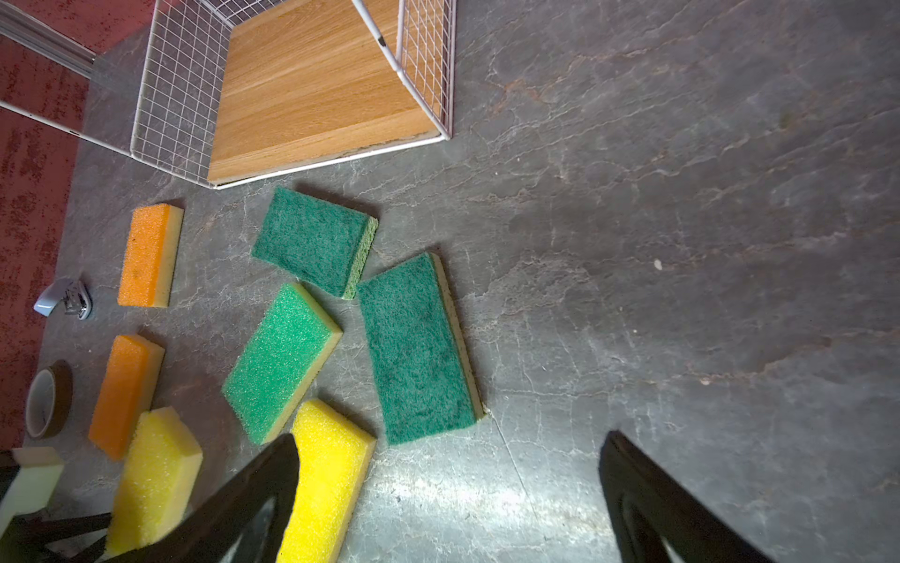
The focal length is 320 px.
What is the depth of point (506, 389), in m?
0.216
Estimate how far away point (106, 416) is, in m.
0.362
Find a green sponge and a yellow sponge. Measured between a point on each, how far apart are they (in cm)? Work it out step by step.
Green sponge: at (429, 399), depth ≈ 21.4 cm
Yellow sponge: at (335, 448), depth ≈ 23.9 cm
Offset in the image plane ≈ 8.4 cm
Depth offset = 23.9 - 21.4 = 2.5 cm
Total distance = √(offset in the image plane² + depth offset²) = √(8.4² + 2.5²) = 8.8 cm
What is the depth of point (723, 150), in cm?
18.7
